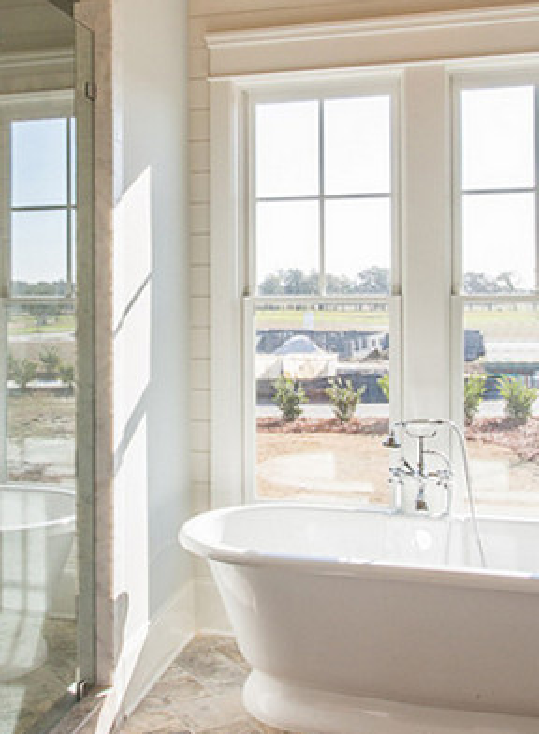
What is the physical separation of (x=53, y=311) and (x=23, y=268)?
205mm

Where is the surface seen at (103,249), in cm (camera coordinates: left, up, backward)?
(52, 37, -292)

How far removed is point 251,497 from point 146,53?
68.8 inches

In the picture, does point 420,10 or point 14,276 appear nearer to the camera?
point 14,276

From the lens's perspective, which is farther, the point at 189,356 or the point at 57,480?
the point at 189,356

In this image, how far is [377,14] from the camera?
11.1 feet

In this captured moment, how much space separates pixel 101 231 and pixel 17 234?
0.44m

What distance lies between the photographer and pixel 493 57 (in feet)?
10.9

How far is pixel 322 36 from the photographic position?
11.3 ft

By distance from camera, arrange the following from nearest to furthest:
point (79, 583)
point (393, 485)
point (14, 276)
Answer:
point (14, 276) < point (79, 583) < point (393, 485)

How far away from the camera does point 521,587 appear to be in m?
2.73

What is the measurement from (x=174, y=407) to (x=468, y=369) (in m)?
1.10

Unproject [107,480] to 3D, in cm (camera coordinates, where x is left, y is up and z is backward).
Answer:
(51, -34, -301)

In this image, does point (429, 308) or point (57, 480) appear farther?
point (429, 308)

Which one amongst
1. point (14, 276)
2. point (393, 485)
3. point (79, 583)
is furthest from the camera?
point (393, 485)

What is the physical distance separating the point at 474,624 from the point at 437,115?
1.73m

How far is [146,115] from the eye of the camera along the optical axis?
318cm

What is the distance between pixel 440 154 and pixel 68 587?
196cm

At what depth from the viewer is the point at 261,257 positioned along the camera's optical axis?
12.3 feet

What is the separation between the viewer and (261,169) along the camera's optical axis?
372 cm

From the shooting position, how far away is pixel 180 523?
12.3ft

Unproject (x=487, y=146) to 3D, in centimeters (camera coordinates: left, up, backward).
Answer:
(-81, 82, -349)

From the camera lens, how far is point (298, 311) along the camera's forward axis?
3733mm
